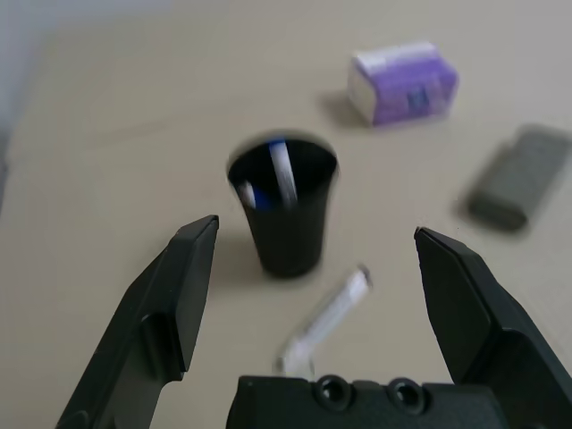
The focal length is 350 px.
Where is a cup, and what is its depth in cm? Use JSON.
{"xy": [286, 210], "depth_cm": 24.7}
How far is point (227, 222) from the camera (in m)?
0.403
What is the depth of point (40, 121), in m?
0.586
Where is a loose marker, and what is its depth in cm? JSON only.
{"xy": [325, 317], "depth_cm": 31.7}
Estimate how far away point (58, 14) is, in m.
0.964
